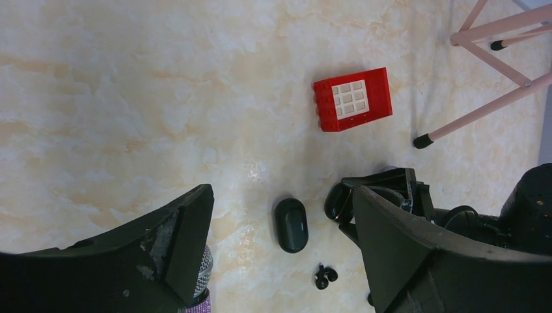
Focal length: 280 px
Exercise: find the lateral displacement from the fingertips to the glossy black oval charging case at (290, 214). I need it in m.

Approximately 0.011 metres to the right.

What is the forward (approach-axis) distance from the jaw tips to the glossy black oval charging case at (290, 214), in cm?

7.8 centimetres more.

